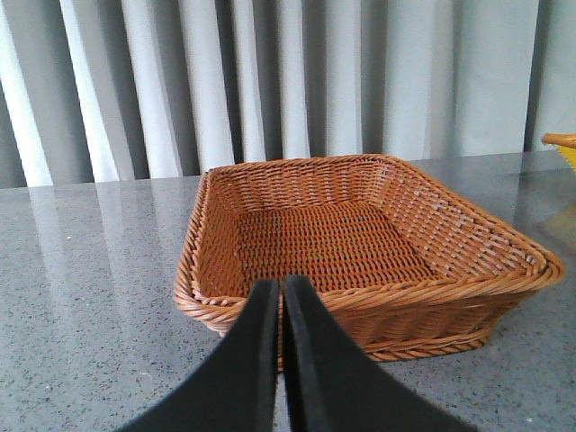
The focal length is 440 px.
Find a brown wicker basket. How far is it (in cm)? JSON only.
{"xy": [410, 265], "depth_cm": 39.2}
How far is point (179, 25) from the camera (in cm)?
72.3
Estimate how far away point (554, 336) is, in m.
0.309
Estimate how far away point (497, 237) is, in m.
0.327
